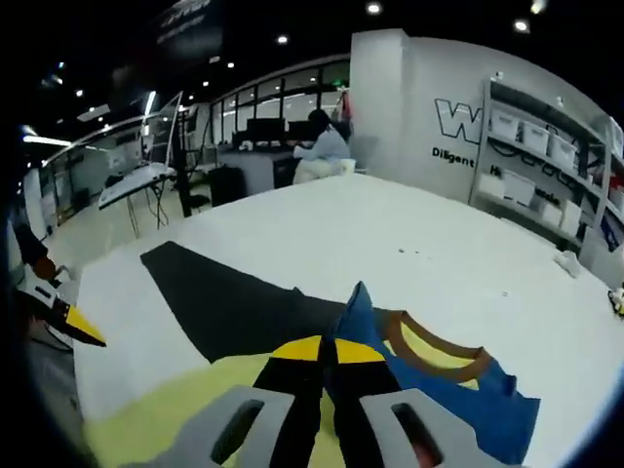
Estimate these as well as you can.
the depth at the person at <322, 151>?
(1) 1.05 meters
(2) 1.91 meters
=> (2) 1.91 meters
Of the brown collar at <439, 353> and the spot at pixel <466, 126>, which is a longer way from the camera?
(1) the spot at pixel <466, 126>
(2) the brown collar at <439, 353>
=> (1) the spot at pixel <466, 126>
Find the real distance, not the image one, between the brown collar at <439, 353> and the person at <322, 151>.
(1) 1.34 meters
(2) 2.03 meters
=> (2) 2.03 meters
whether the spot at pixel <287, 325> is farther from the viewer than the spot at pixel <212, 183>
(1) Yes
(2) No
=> (2) No
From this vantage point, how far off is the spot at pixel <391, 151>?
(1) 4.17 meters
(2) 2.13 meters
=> (2) 2.13 meters
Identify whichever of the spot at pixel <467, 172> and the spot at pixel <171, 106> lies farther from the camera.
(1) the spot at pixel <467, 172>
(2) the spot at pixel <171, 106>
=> (1) the spot at pixel <467, 172>
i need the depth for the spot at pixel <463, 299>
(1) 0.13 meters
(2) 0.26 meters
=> (2) 0.26 meters
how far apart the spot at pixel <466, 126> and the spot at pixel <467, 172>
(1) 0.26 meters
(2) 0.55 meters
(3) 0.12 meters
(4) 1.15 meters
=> (2) 0.55 meters
